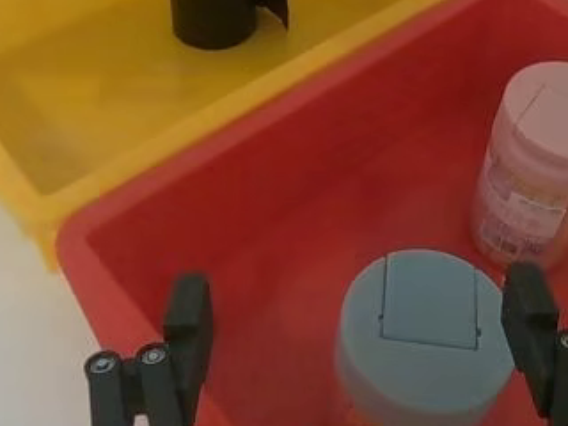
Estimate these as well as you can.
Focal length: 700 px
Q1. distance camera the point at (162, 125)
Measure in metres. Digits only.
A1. 0.346

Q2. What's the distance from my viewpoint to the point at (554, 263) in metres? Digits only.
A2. 0.289

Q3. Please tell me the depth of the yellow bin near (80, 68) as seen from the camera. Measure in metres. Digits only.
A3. 0.367

